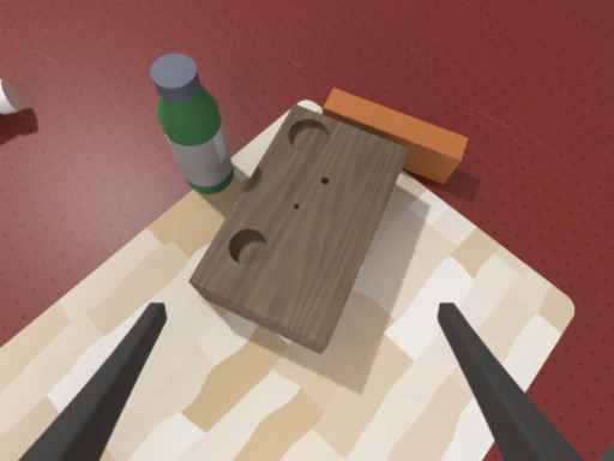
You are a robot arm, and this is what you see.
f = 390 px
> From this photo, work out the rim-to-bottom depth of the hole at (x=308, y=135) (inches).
0.3 in
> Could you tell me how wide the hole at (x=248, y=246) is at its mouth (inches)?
1.1 in
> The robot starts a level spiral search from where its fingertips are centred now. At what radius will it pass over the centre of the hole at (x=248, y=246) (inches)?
3.2 in
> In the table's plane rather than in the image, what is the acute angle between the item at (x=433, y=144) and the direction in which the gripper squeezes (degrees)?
24 deg
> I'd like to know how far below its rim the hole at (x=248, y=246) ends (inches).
0.5 in
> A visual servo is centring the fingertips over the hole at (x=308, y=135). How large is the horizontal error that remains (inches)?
6.8 in
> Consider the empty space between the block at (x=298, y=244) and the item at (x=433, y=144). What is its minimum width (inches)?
0.7 in
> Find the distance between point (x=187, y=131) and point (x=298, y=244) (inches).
4.6 in
